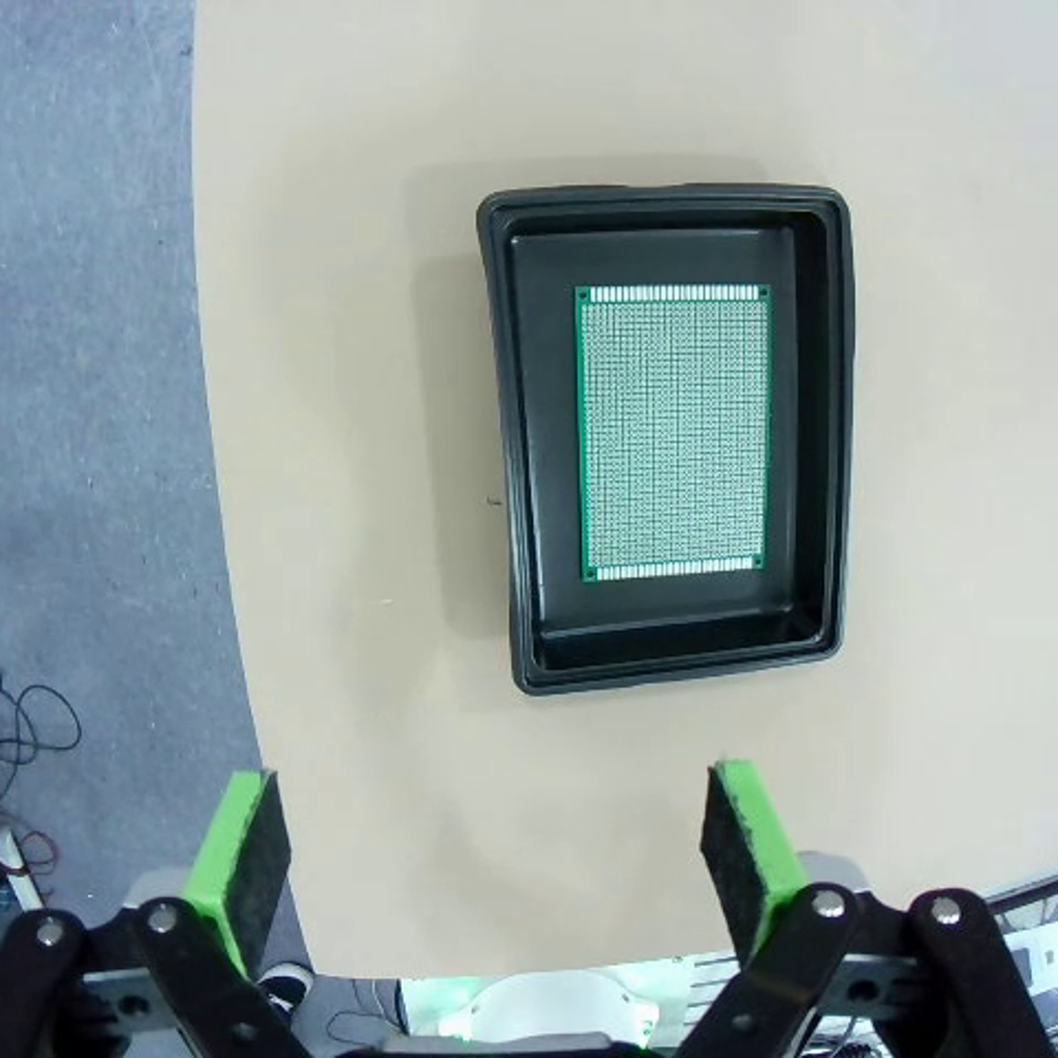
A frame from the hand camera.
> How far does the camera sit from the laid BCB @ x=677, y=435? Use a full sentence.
The distance between the lens and the laid BCB @ x=677, y=435 is 12.3 in.
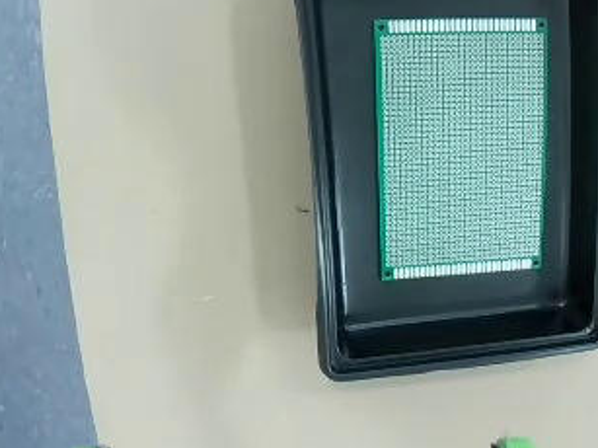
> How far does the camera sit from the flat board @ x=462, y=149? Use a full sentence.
The distance between the lens and the flat board @ x=462, y=149 is 12.3 in.
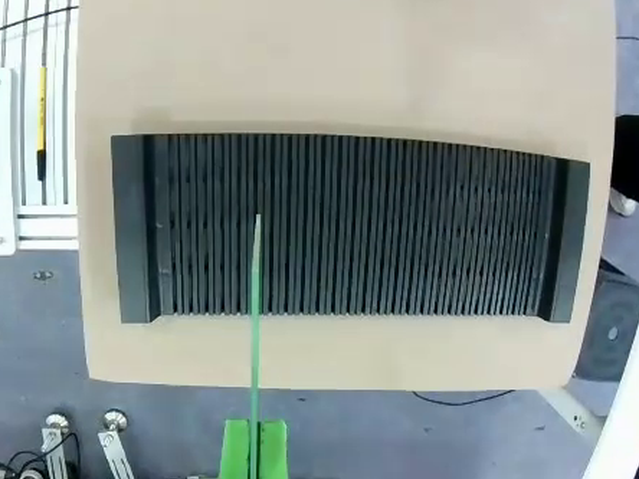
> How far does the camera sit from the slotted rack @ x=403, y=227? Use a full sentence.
The distance between the lens and the slotted rack @ x=403, y=227 is 19.2 in.
